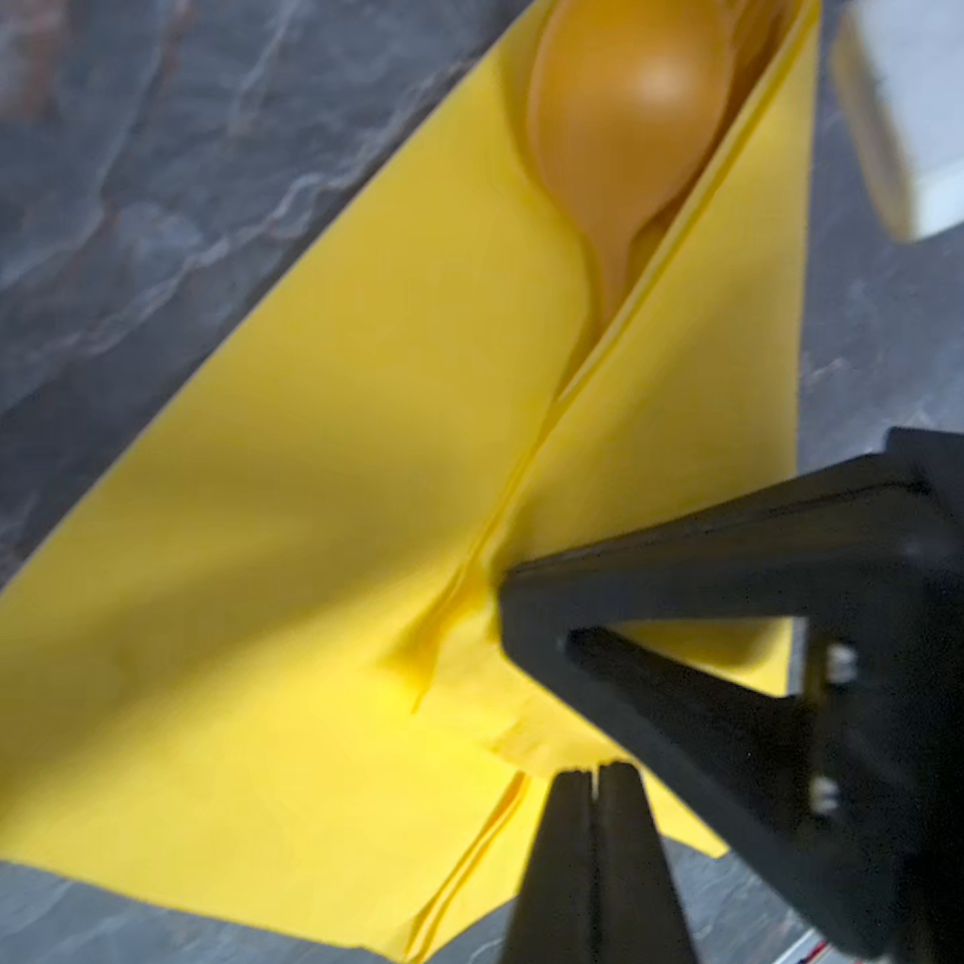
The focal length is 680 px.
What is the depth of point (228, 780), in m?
0.115
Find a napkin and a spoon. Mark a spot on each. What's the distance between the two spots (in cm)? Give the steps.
Napkin: pixel (231, 719), depth ≈ 11.4 cm
Spoon: pixel (632, 71), depth ≈ 11.7 cm
Difference across the image ≈ 12.4 cm
Depth difference = 11.7 - 11.4 = 0.3 cm
Total distance = √(difference across the image² + depth difference²) = √(12.4² + 0.3²) = 12.4 cm
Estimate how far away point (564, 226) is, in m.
0.128
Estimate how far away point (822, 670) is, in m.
0.100
